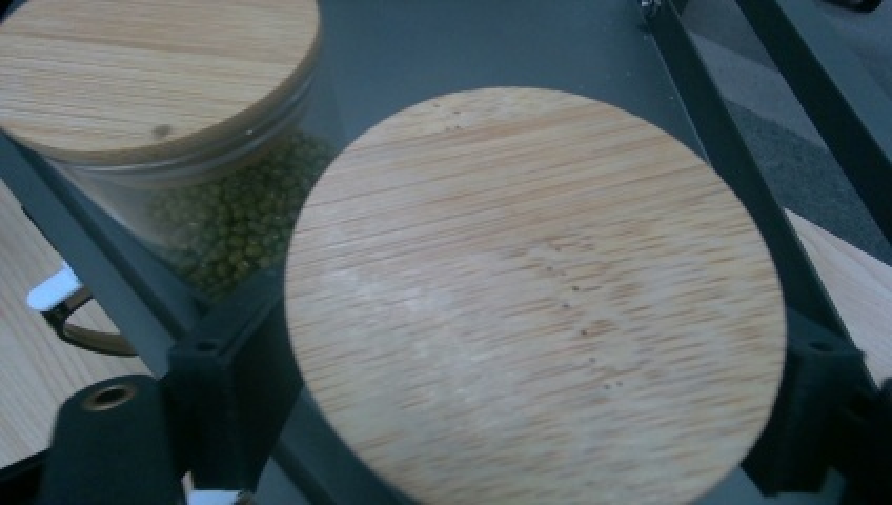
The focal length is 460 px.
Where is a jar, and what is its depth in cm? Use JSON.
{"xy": [156, 91], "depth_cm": 9.0}
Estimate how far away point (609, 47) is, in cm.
21.7
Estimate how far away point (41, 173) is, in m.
0.162
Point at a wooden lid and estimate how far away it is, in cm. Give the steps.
Location: (537, 327)
Edge pixels: (286, 293), (781, 298)
Size in pixels = √((781 - 286)² + (298 - 293)²) = 495 px
Actual size ≈ 6.2 cm
Distance = focal length × actual size / size in pixels = 460 × 6.2 / 495 = 5.8 cm
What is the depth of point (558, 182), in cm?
6.5
